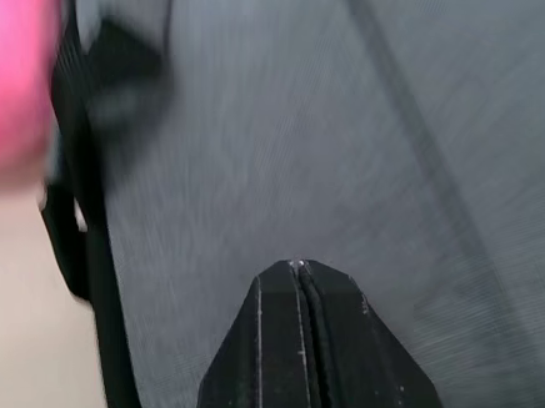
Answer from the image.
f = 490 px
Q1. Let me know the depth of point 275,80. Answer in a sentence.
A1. The estimated depth of point 275,80 from the camera is 12.1 cm.

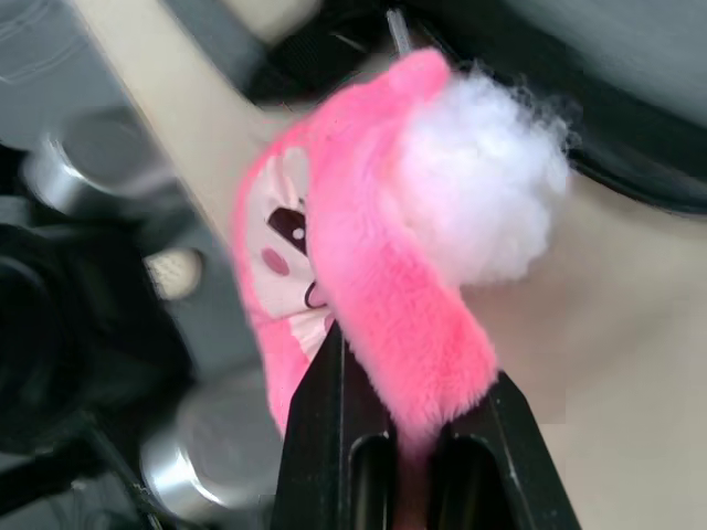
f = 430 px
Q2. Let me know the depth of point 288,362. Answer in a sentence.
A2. The estimated depth of point 288,362 from the camera is 10.9 cm.

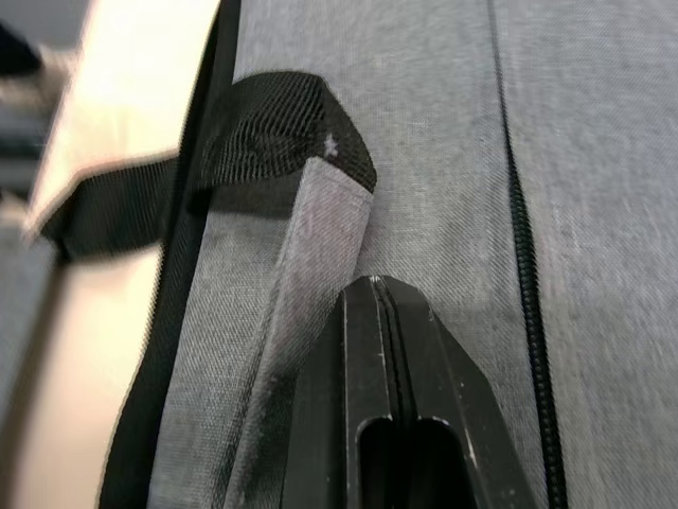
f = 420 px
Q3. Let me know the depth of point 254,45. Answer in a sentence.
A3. The estimated depth of point 254,45 from the camera is 13.3 cm.

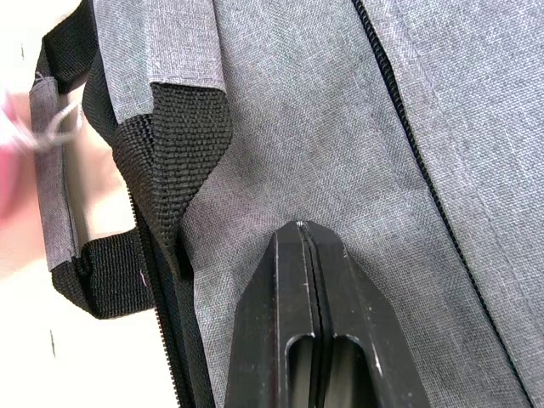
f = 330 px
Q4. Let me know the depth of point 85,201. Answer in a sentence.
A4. The estimated depth of point 85,201 from the camera is 13.3 cm.

